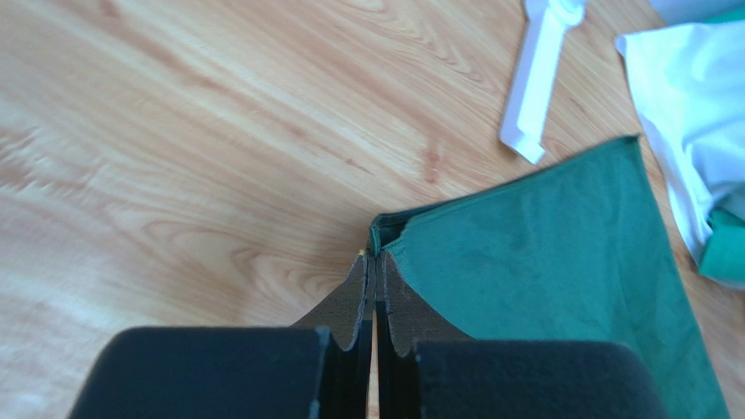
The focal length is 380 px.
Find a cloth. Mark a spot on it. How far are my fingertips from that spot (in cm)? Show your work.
Where the fingertips would meet: pixel (375, 261), depth ≈ 14.9 cm
Cloth: pixel (684, 57), depth ≈ 48.0 cm
Ahead = object depth - fingertip depth = 48.0 - 14.9 = 33.1 cm
Right of the fingertips ≈ 39.5 cm
Down from the fingertips ≈ -21.9 cm
Straight-line distance = √(ahead² + right² + down²) = √(33.1² + 39.5² + (-21.9)²) = 56.0 cm
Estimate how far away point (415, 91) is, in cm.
28.4
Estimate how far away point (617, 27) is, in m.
0.464
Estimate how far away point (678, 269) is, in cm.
44.5
